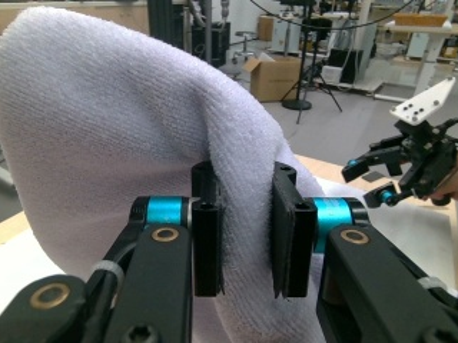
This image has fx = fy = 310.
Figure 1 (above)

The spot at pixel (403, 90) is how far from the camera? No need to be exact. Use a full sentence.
The range from the camera to the spot at pixel (403, 90) is 335 centimeters.
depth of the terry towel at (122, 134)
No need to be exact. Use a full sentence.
The camera depth at the terry towel at (122, 134) is 9 centimeters.
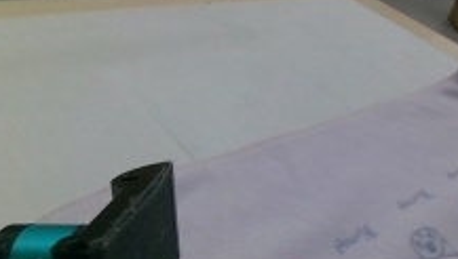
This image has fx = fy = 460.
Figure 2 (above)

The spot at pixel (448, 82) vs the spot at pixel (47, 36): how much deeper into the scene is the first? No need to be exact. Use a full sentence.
From the viewpoint, the spot at pixel (448, 82) is farther than the spot at pixel (47, 36) by approximately 6 centimeters.
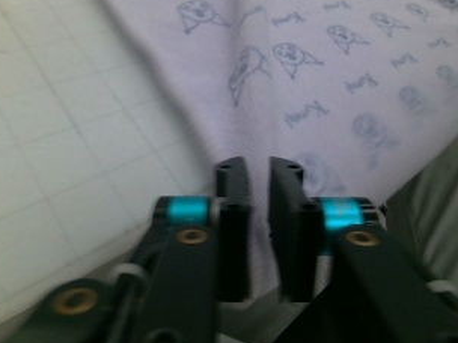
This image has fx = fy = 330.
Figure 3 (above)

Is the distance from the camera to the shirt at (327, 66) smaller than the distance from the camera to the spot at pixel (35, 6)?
No
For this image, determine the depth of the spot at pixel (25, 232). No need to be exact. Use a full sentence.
The camera depth at the spot at pixel (25, 232) is 10 centimeters.
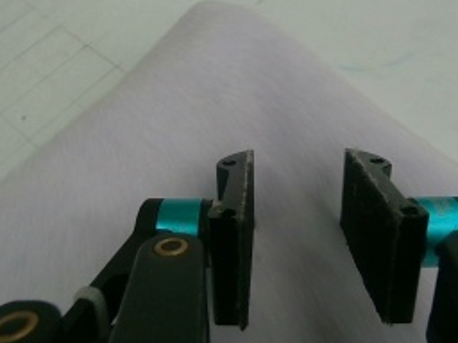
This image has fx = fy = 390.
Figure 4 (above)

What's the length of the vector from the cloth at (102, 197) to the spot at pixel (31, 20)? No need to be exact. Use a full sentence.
A string stretched from the cloth at (102, 197) to the spot at pixel (31, 20) would measure 10 centimeters.
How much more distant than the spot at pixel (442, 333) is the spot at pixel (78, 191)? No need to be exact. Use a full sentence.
Compared with the spot at pixel (442, 333), the spot at pixel (78, 191) is farther from the lens by 9 centimeters.
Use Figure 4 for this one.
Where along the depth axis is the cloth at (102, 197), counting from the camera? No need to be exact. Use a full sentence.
The photo places the cloth at (102, 197) at a depth of 15 centimeters.
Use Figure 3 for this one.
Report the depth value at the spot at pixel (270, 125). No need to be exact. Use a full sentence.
The spot at pixel (270, 125) sits 13 centimeters from the camera.
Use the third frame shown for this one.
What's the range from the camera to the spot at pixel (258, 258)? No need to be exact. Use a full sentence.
The spot at pixel (258, 258) appears at a camera distance of 9 centimeters.
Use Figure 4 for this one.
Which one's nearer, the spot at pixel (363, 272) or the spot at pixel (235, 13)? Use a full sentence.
In the comparison between the spot at pixel (363, 272) and the spot at pixel (235, 13), the closer to the camera is the spot at pixel (363, 272).
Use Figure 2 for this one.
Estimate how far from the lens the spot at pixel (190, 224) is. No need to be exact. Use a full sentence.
The camera sees the spot at pixel (190, 224) at a depth of 21 centimeters.
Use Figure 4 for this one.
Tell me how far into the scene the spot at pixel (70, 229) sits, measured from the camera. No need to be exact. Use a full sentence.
The depth of the spot at pixel (70, 229) is 15 centimeters.
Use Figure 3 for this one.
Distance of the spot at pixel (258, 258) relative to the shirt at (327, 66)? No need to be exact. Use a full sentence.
The actual distance between the shirt at (327, 66) and the spot at pixel (258, 258) is close to 13 centimeters.
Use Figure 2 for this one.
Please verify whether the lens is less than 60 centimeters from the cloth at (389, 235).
Yes
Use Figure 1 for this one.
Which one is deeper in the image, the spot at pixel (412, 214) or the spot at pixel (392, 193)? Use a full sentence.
Looking at the spot at pixel (392, 193) and the spot at pixel (412, 214), the one further back is the spot at pixel (412, 214).
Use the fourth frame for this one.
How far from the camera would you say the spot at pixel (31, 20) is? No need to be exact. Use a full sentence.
The distance from the camera to the spot at pixel (31, 20) is 19 centimeters.
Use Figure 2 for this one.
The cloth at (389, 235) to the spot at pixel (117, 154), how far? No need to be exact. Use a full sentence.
The distance of the cloth at (389, 235) from the spot at pixel (117, 154) is about 15 centimeters.
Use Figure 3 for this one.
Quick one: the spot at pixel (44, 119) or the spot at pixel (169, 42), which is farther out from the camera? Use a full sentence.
Comparing the spot at pixel (44, 119) and the spot at pixel (169, 42), the more distant object is the spot at pixel (169, 42).
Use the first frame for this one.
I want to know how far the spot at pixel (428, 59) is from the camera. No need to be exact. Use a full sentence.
Measured from the camera, the spot at pixel (428, 59) is 300 centimeters away.
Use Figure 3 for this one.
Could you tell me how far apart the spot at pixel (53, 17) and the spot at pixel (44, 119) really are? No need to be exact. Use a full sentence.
In the real scene, the spot at pixel (53, 17) and the spot at pixel (44, 119) are separated by 6 centimeters, point to point.
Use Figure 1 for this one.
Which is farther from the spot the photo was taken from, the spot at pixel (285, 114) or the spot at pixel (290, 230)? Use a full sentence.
In terms of distance to the camera, between the spot at pixel (285, 114) and the spot at pixel (290, 230) the larger belongs to the spot at pixel (285, 114).
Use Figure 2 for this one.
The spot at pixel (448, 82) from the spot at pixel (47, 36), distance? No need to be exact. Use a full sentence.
The straight-line distance between the spot at pixel (448, 82) and the spot at pixel (47, 36) is 32 centimeters.
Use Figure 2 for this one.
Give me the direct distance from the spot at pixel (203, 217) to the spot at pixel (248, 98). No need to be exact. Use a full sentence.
The segment joining the spot at pixel (203, 217) and the spot at pixel (248, 98) has a length of 12 centimeters.
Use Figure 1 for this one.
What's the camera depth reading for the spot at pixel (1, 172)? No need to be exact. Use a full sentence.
In camera coordinates, the spot at pixel (1, 172) has a depth of 160 centimeters.
